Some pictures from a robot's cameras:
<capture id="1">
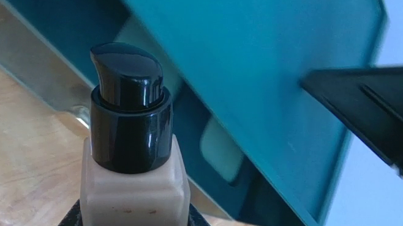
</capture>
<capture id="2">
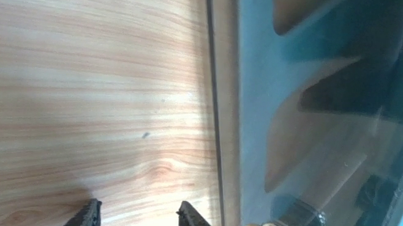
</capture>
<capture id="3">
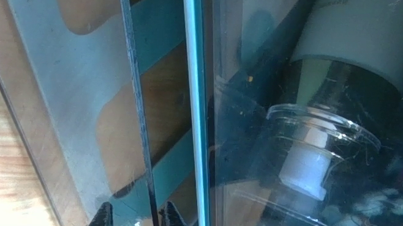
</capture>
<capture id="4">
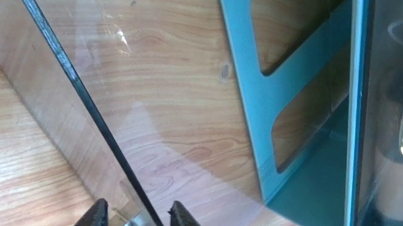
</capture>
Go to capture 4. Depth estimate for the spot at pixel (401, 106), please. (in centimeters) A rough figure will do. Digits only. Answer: 20
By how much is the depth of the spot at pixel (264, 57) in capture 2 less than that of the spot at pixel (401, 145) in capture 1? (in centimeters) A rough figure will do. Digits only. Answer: 7
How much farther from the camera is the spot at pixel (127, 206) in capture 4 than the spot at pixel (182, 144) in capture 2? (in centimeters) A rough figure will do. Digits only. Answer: 6
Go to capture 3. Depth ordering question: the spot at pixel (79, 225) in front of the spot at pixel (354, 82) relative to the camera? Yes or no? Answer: No
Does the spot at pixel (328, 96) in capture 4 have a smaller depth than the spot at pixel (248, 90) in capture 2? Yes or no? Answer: No
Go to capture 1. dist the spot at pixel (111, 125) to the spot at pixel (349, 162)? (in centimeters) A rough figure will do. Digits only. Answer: 55
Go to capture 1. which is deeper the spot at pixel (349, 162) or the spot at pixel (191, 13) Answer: spot at pixel (349, 162)
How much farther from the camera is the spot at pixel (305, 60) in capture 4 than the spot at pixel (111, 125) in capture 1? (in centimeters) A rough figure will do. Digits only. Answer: 22
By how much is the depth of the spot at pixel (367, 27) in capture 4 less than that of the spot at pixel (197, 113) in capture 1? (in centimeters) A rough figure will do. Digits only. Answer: 13
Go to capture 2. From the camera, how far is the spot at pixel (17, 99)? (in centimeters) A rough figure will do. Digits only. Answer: 10
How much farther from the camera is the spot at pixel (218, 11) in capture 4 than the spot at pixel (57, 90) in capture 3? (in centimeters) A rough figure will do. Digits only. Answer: 7
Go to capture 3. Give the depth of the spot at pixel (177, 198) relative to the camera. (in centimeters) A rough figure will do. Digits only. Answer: 31
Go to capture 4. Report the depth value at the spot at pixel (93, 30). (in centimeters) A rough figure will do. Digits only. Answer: 18
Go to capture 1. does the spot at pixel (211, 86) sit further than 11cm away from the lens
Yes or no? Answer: Yes
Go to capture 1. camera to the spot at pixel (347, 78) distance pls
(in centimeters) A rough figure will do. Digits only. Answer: 27
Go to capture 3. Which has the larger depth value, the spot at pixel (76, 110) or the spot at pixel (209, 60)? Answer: spot at pixel (76, 110)
